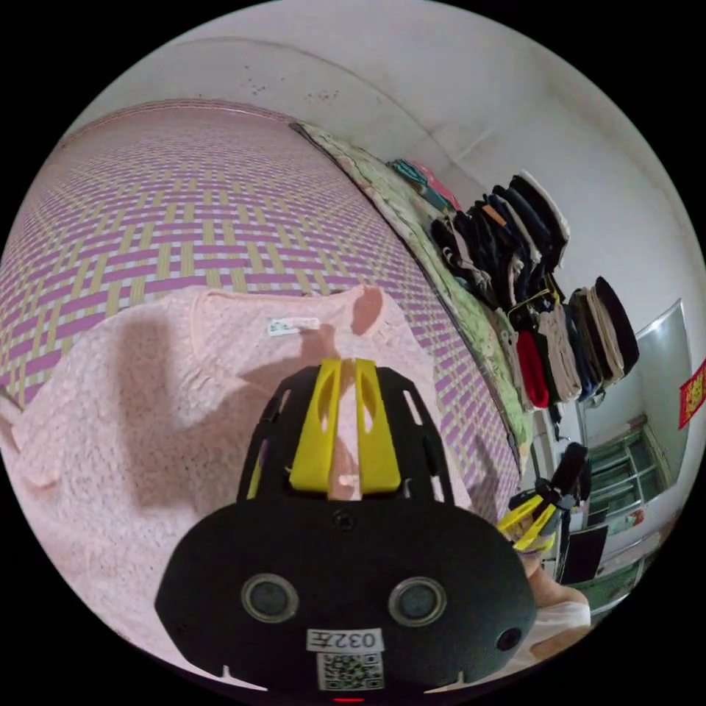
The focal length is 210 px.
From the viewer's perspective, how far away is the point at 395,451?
7.1 centimetres

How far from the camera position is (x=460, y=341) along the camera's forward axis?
0.422 metres

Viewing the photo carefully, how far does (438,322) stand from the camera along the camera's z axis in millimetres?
390

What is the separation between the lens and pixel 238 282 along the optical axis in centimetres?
16.8

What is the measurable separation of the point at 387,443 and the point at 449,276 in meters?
0.525

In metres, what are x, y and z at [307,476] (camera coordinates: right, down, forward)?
(-0.017, 0.039, 0.062)

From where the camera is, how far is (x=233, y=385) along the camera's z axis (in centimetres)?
13.5

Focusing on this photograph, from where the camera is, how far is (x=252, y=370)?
0.494ft

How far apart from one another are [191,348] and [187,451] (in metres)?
0.073

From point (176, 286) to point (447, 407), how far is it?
35.3cm

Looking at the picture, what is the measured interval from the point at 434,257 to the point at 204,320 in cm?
52.5

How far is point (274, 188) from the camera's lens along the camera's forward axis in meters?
0.270

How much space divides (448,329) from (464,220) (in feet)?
1.125

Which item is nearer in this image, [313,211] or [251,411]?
[251,411]

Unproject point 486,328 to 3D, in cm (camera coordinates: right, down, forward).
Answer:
(32.6, -8.1, 45.5)

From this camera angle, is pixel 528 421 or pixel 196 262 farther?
pixel 528 421

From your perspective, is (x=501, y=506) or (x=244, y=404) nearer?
(x=244, y=404)

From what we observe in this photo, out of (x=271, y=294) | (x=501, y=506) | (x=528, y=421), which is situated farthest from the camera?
(x=528, y=421)

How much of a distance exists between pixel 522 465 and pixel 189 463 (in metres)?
0.622

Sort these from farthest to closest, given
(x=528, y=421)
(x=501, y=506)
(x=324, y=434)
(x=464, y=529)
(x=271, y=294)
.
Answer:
(x=528, y=421) → (x=501, y=506) → (x=271, y=294) → (x=324, y=434) → (x=464, y=529)

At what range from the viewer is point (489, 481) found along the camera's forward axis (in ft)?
0.924

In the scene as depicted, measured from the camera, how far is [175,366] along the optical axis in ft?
0.354

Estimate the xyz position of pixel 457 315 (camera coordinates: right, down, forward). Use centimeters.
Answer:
(23.5, -10.5, 44.0)
